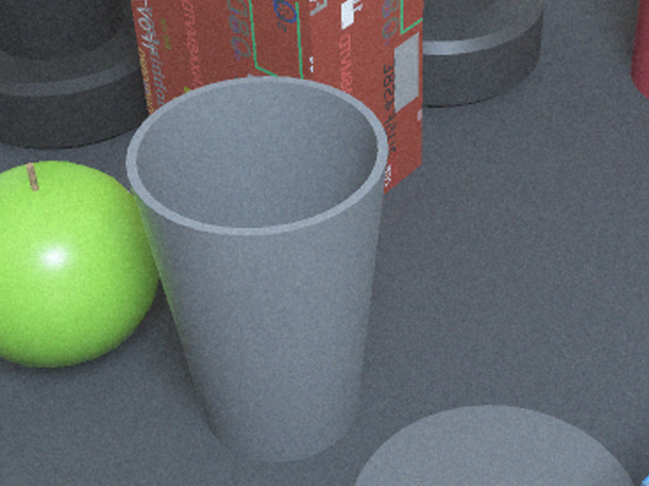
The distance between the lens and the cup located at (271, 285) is 37.0 cm.
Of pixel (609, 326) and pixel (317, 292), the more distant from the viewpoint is pixel (609, 326).
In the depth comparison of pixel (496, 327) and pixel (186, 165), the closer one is pixel (186, 165).
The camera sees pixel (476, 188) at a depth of 54.1 cm.
